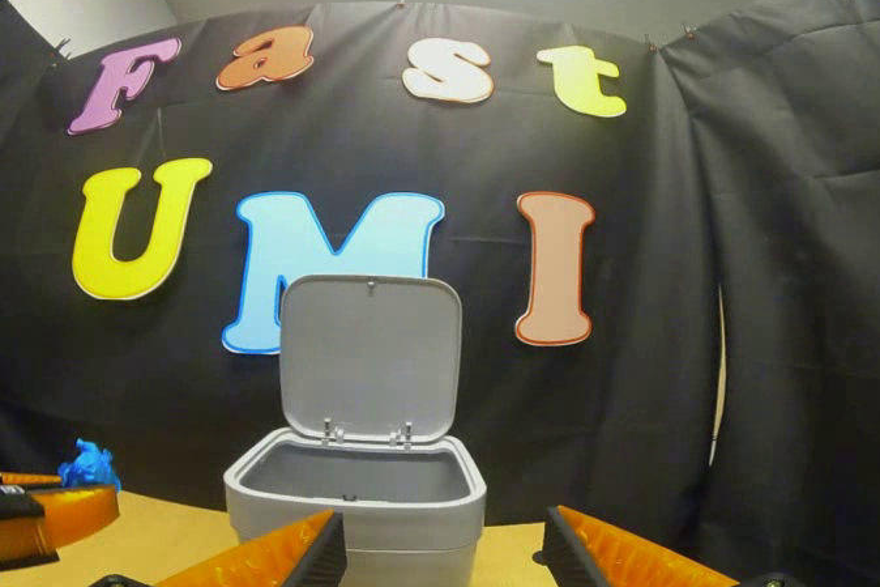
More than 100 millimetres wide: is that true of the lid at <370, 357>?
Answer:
yes
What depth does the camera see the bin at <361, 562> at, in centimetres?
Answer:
approximately 24.7 centimetres
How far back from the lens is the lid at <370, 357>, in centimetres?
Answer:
approximately 42.9 centimetres
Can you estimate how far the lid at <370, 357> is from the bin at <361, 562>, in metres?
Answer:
approximately 0.241 metres
